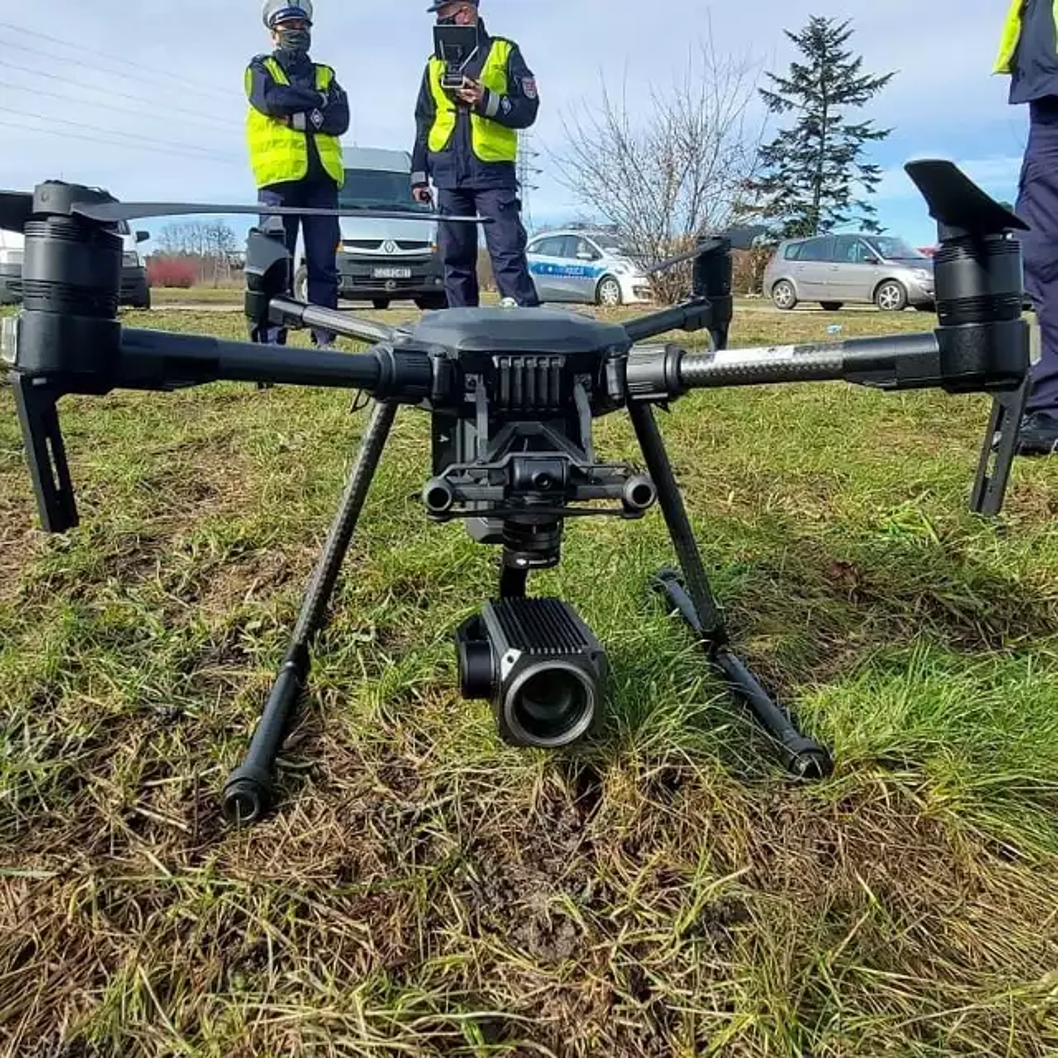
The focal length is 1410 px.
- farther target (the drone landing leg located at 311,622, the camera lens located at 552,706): drone landing leg
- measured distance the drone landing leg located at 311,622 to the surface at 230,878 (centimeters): 18.8
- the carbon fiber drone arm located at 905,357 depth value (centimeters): 69.5
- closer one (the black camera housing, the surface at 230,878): black camera housing
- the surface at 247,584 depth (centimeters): 117.7
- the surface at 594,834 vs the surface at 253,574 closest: surface at 594,834
